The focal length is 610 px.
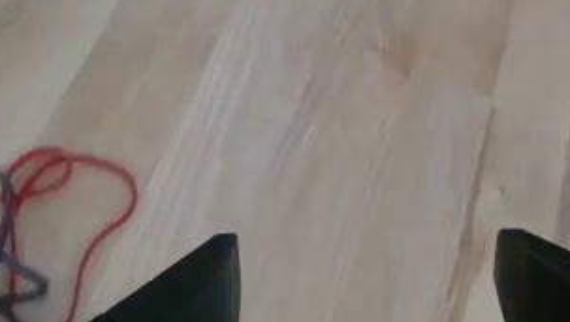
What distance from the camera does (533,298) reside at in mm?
90

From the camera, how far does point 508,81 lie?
0.323 m

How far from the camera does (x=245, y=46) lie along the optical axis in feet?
0.954

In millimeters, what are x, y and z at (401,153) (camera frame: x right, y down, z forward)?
(56, -4, 292)

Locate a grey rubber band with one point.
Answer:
[4, 241]

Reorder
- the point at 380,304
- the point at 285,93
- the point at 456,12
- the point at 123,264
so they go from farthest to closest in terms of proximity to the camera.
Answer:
1. the point at 456,12
2. the point at 285,93
3. the point at 380,304
4. the point at 123,264

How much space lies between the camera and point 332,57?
0.301m

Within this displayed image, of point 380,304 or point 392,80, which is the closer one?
point 380,304

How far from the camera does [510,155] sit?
0.307m

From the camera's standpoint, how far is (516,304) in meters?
0.096

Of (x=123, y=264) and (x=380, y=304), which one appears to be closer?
(x=123, y=264)

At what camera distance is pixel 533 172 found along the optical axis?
307mm

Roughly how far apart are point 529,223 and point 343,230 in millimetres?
98

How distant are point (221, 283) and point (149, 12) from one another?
220mm

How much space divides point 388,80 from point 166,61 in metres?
0.109

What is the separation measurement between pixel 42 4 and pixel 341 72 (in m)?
0.141

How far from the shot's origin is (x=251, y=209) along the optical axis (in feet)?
0.867

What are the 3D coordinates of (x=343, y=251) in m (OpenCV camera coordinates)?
(0.026, 0.039, 0.268)
